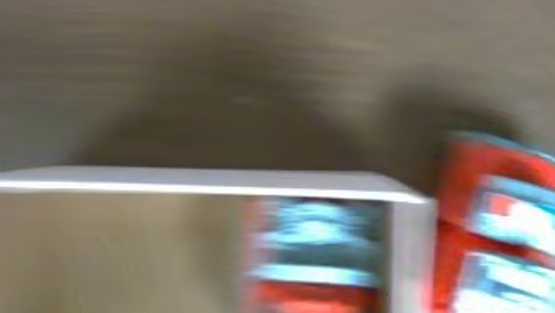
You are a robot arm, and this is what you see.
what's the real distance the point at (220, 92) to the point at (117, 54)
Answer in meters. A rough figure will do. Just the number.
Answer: 0.06
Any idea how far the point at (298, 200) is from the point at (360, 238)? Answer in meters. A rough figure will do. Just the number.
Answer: 0.03
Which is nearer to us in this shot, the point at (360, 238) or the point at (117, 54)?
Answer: point at (360, 238)
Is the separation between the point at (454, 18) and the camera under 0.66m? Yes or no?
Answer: yes
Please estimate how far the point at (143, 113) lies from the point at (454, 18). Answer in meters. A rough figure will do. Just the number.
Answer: 0.18
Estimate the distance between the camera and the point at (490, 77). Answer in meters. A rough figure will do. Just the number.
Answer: 0.30
